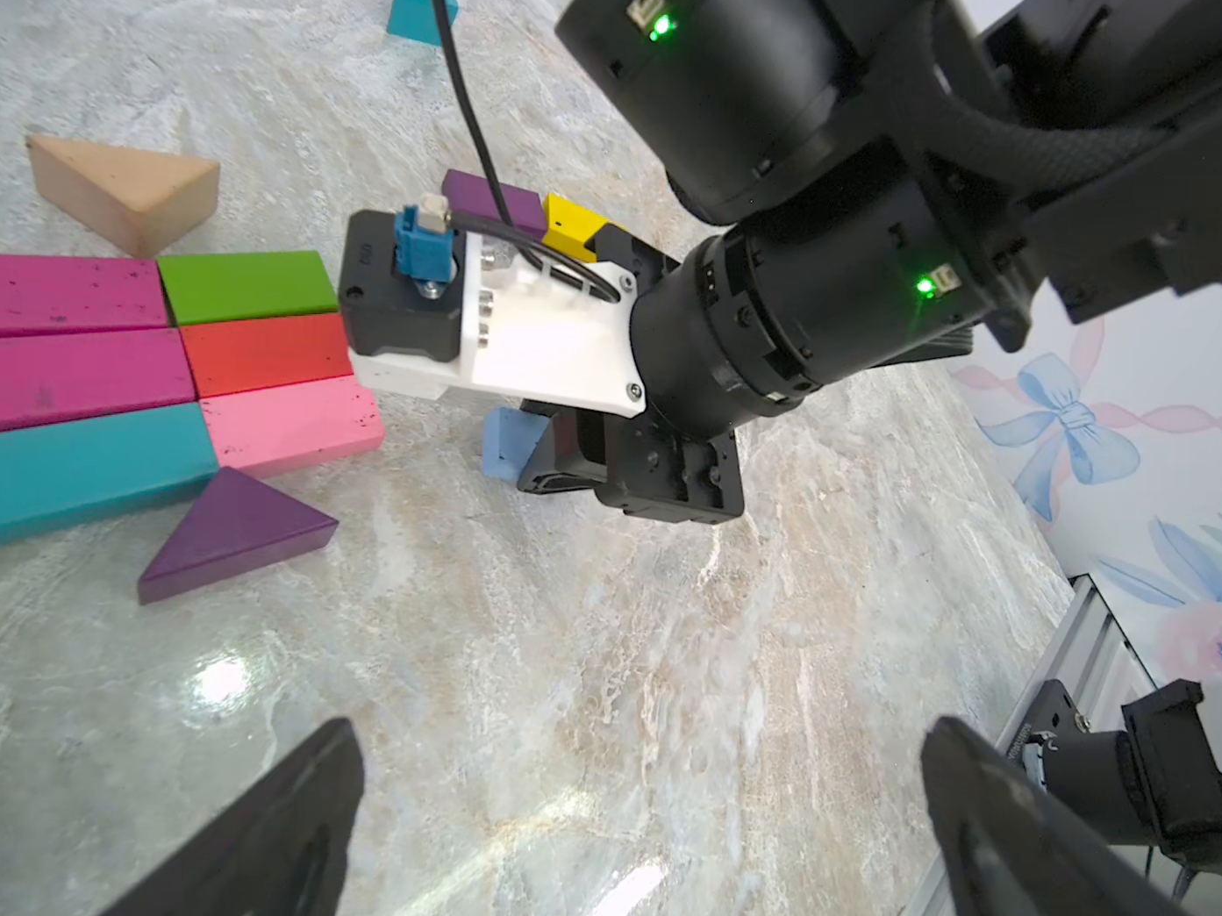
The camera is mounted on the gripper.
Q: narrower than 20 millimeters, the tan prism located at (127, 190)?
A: No.
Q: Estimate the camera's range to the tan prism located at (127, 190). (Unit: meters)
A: 0.221 meters.
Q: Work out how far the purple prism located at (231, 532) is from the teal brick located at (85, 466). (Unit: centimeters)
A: 5.0 centimeters.
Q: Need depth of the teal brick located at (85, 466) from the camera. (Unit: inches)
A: 7.5 inches.
